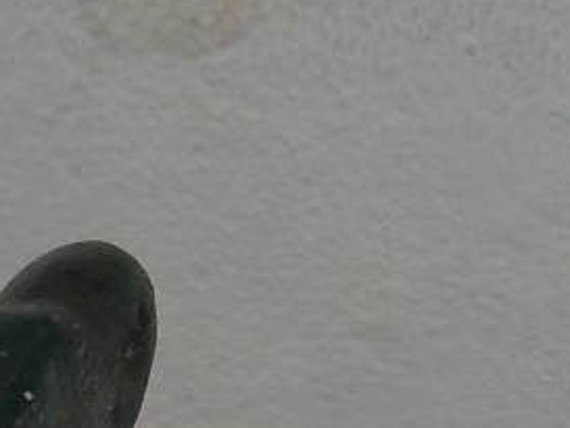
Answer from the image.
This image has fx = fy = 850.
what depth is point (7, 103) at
~19.7cm.
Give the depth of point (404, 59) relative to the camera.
~18.2cm.
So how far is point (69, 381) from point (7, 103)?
~13.5cm.
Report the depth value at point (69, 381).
~7.5cm.
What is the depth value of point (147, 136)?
~19.9cm.
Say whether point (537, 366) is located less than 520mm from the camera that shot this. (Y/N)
Y.
